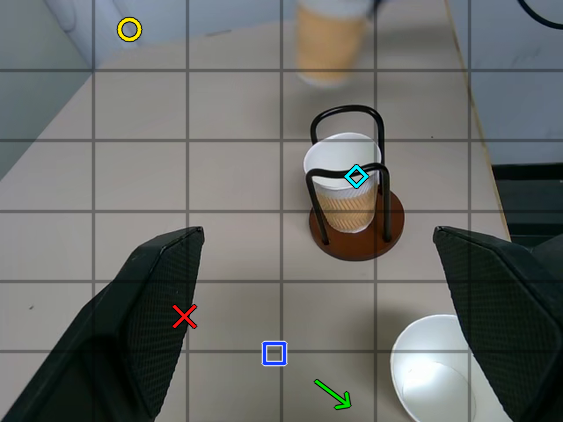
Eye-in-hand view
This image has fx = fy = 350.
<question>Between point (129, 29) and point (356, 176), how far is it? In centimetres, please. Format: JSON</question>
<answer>{"estimate_cm": 99.6}</answer>
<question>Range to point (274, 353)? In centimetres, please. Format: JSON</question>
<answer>{"estimate_cm": 31.3}</answer>
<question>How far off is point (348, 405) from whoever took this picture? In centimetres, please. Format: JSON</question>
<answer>{"estimate_cm": 27.6}</answer>
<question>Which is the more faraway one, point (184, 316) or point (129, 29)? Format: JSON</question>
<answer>{"estimate": "point (129, 29)"}</answer>
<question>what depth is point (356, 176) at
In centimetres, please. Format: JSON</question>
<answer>{"estimate_cm": 28.7}</answer>
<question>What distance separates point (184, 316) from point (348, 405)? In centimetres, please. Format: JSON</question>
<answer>{"estimate_cm": 24.2}</answer>
